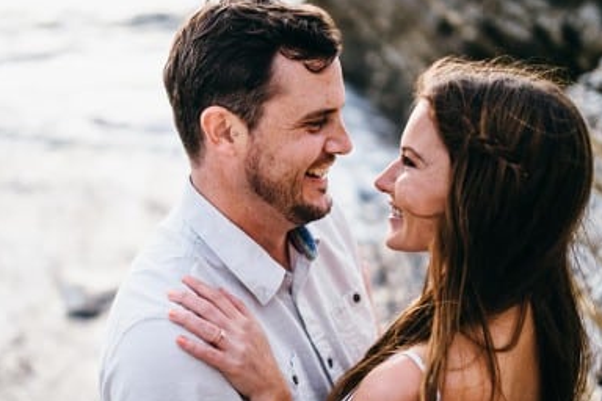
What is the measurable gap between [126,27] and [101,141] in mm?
6155

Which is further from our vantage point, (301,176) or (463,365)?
(301,176)

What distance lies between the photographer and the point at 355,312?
2750mm

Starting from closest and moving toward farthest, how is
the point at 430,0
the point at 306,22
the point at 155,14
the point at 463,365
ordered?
1. the point at 463,365
2. the point at 306,22
3. the point at 430,0
4. the point at 155,14

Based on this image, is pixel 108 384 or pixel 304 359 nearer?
pixel 108 384

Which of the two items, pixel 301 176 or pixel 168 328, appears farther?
pixel 301 176

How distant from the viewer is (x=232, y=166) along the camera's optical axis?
2.38 metres

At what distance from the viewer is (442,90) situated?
211cm

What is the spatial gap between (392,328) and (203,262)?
27.4 inches

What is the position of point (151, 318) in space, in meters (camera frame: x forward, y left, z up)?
(1.92, 0.45, -0.35)

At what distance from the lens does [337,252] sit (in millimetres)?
2805

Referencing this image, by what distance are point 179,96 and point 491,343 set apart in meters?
1.36

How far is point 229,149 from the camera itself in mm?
2365

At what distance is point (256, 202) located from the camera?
94.7 inches

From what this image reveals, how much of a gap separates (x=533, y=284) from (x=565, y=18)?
513 centimetres

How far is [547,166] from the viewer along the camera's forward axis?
6.42 ft

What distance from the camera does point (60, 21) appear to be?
1479 centimetres

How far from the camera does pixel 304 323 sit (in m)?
2.43

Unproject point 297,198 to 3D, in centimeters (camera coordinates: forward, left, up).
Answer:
(243, 2, 1)

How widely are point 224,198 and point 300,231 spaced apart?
14.7 inches

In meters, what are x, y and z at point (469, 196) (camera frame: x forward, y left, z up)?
(1.99, -0.48, 0.01)

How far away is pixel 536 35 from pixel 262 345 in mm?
5809

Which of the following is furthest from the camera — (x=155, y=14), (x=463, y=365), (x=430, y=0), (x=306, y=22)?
(x=155, y=14)
